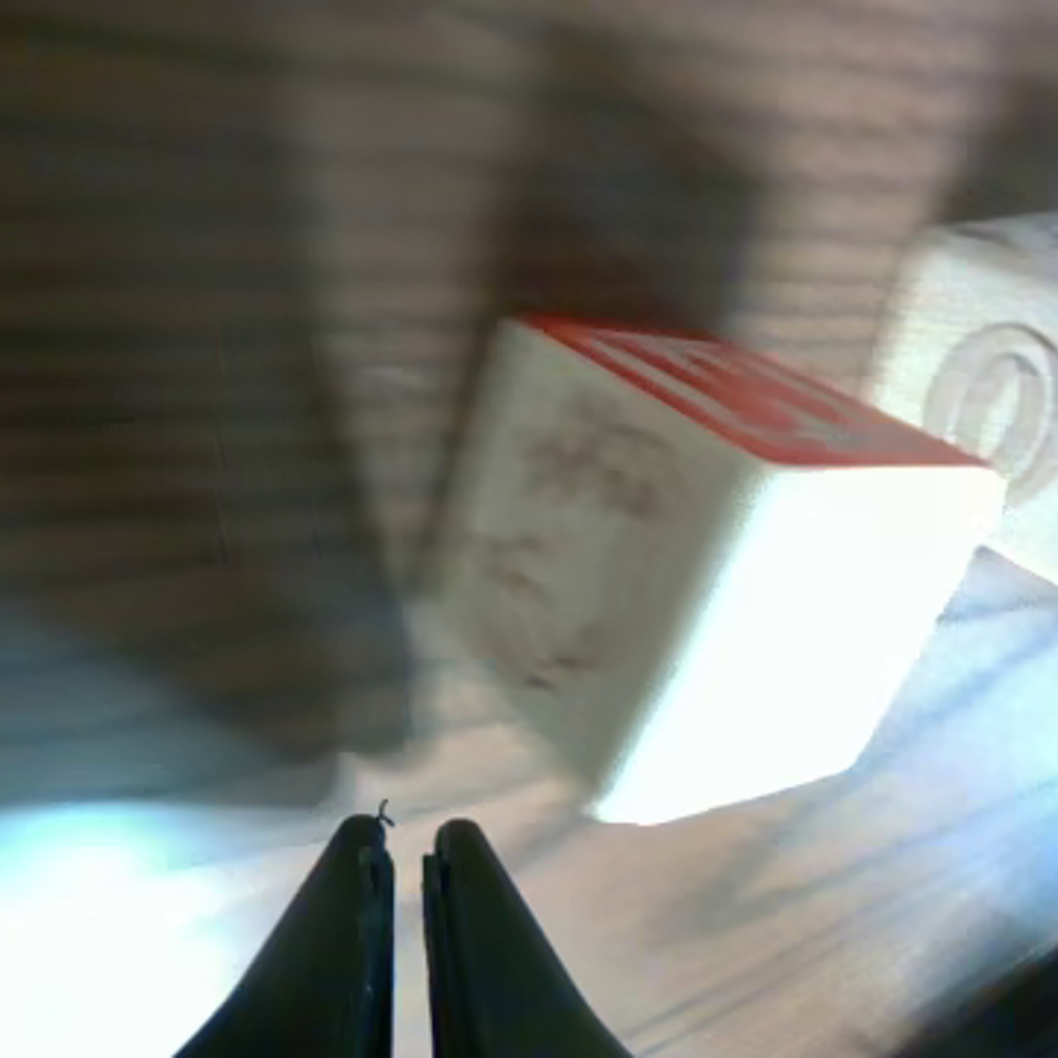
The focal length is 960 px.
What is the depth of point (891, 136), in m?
0.094
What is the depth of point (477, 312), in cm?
7.9
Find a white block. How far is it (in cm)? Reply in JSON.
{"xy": [712, 539], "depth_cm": 6.1}
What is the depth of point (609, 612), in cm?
6.9
